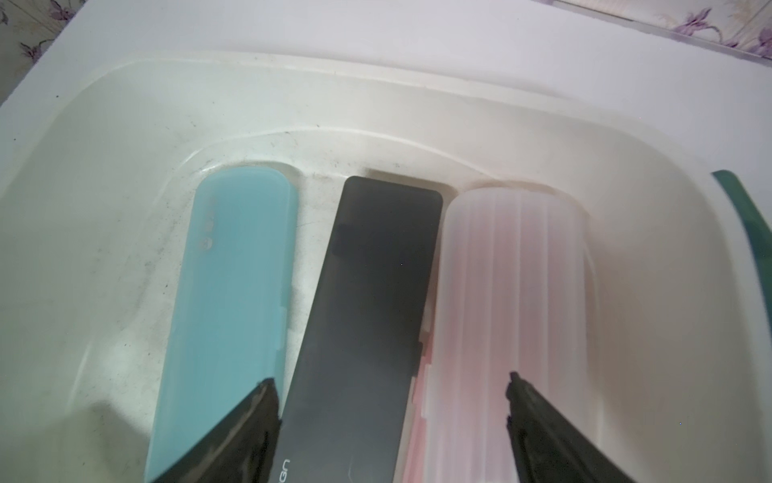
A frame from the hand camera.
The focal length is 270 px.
> lateral offset of the light blue case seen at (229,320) from the gripper fingers? Reply in plain English.
About 0.104 metres to the left.
> The light blue case — depth? Reply in plain English.
0.177 metres or so.
